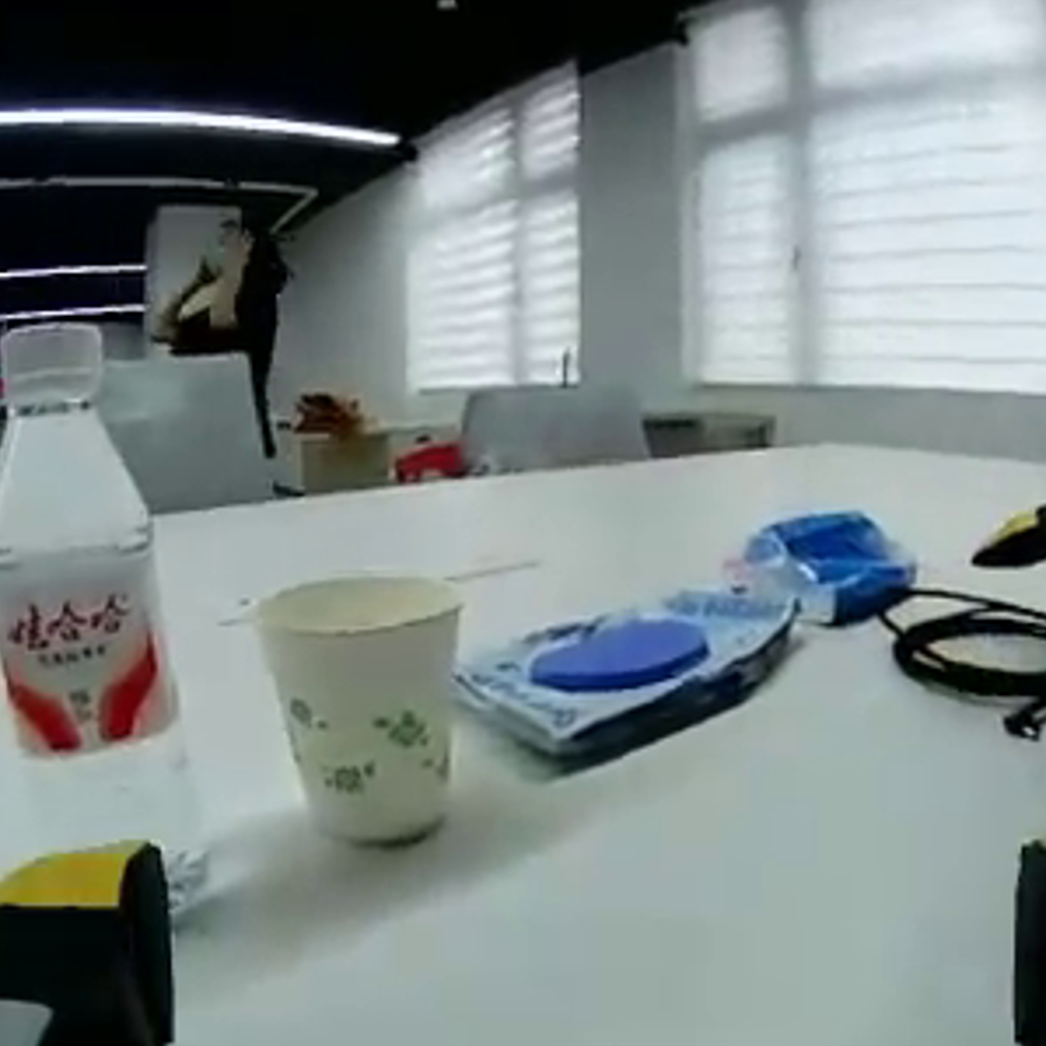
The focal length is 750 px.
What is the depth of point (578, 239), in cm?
337.9
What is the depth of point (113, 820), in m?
0.158
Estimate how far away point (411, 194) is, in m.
4.417
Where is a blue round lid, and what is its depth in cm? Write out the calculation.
Pixel: (634, 652)
Edges: (528, 669), (705, 643)
Apparent size = √((705 - 528)² + (669 - 643)²) = 179 px
Physical size ≈ 9.2 cm
Depth = focal length × physical size / apparent size = 750 × 9.2 / 179 = 38.5 cm
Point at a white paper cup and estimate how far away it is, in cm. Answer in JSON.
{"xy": [362, 652], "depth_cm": 21.0}
